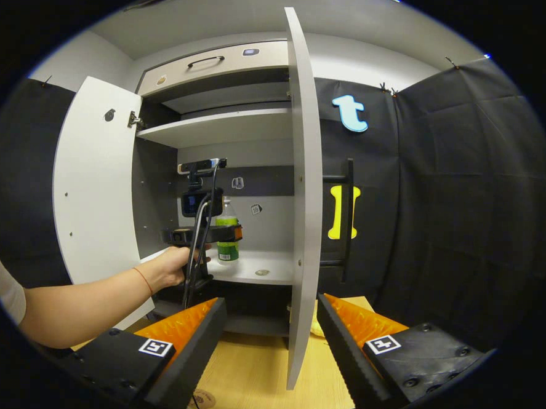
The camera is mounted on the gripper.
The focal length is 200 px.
<question>From where the camera stands, is the spot at x=103, y=160 or the spot at x=154, y=186 closer?</question>
<answer>The spot at x=103, y=160.</answer>
<question>What's the camera depth reading for the spot at x=178, y=138?</question>
<answer>58.8 cm.</answer>
<question>Which has the larger distance to the camera, the spot at x=322, y=128 or the spot at x=208, y=116?</question>
<answer>The spot at x=322, y=128.</answer>
<question>The spot at x=266, y=274 nearer to the lens than the spot at x=386, y=262?</question>
<answer>Yes.</answer>
